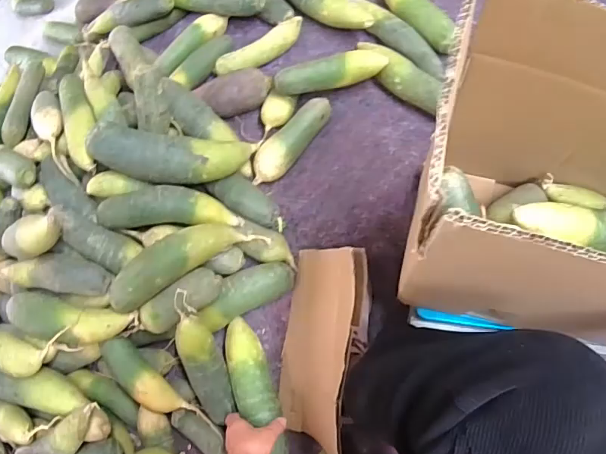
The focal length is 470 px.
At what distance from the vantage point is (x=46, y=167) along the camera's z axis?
66.9 cm

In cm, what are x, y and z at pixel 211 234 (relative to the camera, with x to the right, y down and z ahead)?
(-12.2, 0.7, 61.2)

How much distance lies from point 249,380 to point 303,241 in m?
0.220

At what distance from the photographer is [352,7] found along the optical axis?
0.722 metres

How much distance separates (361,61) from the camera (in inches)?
26.63

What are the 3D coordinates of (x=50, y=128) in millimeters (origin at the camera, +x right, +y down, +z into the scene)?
(-421, -173, 678)

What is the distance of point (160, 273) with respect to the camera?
0.598 metres

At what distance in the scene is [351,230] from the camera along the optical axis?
0.691m

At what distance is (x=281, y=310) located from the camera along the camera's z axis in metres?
0.689

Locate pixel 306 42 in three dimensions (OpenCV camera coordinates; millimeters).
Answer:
(-9, -333, 801)

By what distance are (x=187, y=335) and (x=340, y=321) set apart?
0.226 metres

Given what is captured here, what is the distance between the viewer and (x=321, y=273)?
597 mm

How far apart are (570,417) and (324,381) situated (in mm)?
377

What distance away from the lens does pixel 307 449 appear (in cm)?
63.2

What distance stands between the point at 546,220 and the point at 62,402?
65.2 centimetres

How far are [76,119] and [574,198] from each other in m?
0.715

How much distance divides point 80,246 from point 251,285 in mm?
260

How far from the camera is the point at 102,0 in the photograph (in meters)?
0.909
